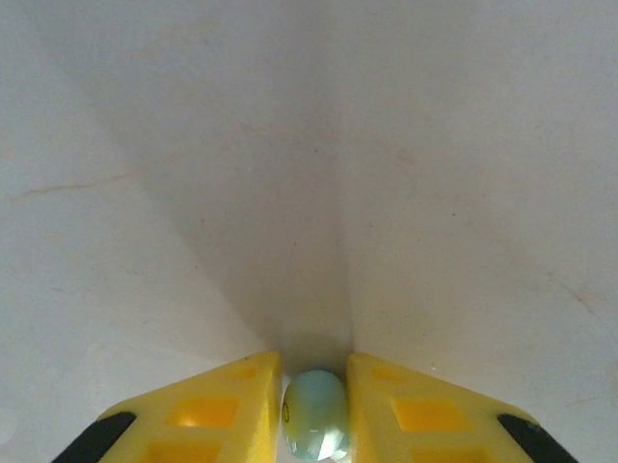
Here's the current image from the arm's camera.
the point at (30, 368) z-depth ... 4.2 inches
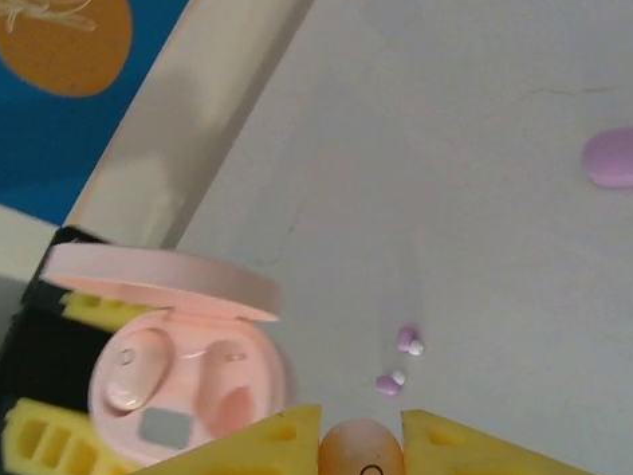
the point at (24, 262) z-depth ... 27.2 inches
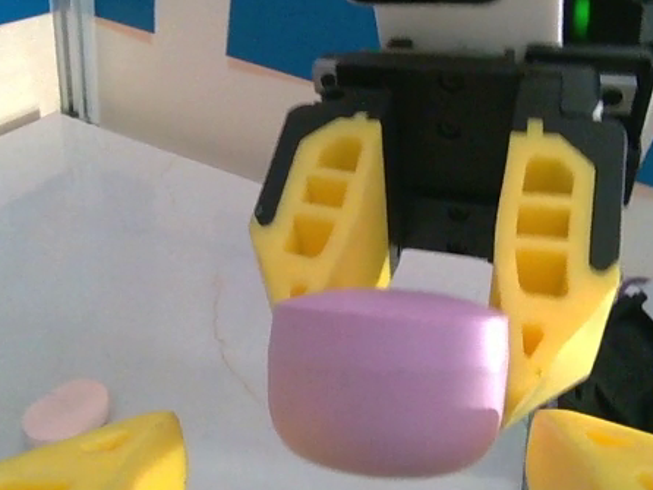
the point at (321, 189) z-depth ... 5.5 inches
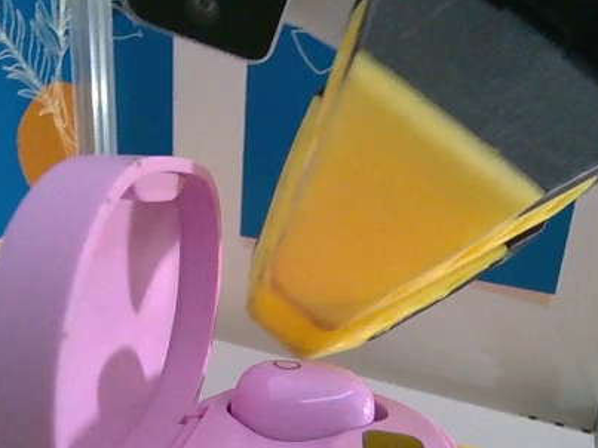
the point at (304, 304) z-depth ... 3.5 inches
